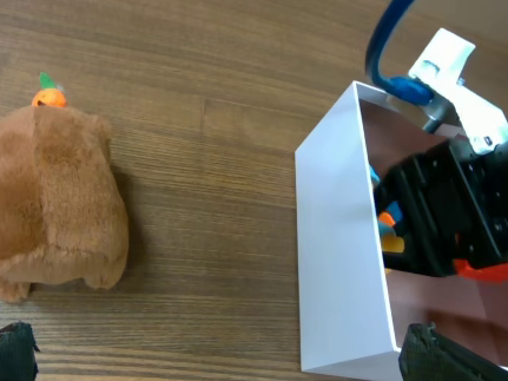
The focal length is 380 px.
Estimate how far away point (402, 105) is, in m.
0.252
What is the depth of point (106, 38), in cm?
34.3
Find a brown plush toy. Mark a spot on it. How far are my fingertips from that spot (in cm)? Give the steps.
Where the fingertips would meet: at (215, 342), depth ≈ 9.5 cm
Brown plush toy: at (47, 216), depth ≈ 17.4 cm
Forward = object depth - fingertip depth = 17.4 - 9.5 = 7.9 cm
Right of the fingertips ≈ -7.7 cm
Down from the fingertips ≈ -2.9 cm
Distance = √(forward² + right² + down²) = √(7.9² + (-7.7)² + (-2.9)²) = 11.4 cm
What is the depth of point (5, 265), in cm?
18.0
